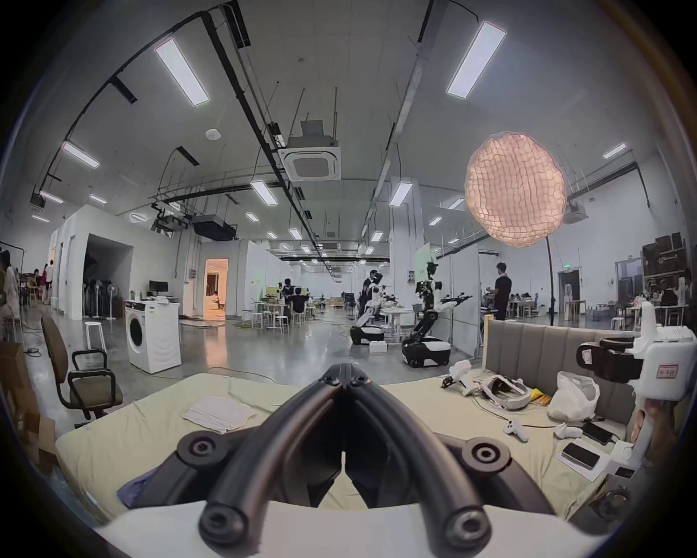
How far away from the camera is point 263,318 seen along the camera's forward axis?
6186mm

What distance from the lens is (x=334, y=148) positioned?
2828 mm

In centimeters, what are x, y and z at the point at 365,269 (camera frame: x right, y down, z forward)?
(67.6, -43.4, 820.3)

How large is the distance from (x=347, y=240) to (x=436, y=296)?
629.6 cm

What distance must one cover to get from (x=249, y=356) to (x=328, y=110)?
5435 millimetres

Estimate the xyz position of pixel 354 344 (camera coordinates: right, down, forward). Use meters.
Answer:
(0.112, 1.388, 4.246)

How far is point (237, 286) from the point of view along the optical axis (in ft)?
22.10

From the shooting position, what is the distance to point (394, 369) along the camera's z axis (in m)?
2.66

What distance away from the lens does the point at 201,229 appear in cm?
584.1

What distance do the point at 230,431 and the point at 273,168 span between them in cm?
443.5

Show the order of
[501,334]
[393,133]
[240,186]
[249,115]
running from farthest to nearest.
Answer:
[240,186] > [393,133] > [249,115] > [501,334]

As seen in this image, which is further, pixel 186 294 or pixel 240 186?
pixel 186 294

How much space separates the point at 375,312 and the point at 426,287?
1694mm

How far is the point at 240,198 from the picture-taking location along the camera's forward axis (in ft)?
23.11

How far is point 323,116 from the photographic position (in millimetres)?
3964

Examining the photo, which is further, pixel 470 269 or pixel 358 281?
pixel 358 281

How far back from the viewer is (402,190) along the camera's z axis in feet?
14.36

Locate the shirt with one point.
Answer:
[131,491]
